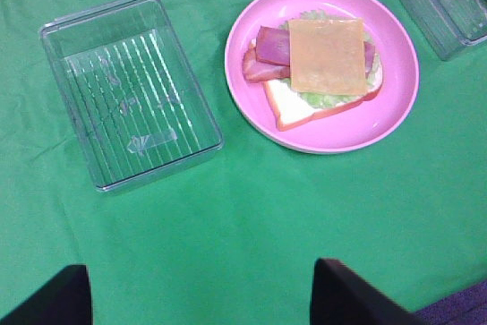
Give me the in-plane correction for aiming the gripper at the yellow cheese square. A rough figure will do.
Right by 15 centimetres; up by 3 centimetres

How far ahead of the fingertips, along the gripper's axis, is the plate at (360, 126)? A rough figure will do.
About 37 centimetres

Quick one: depth of the yellow cheese square? A rough figure will do.
About 48 centimetres

Do I correct left or right to get aligned with the plate?
Right

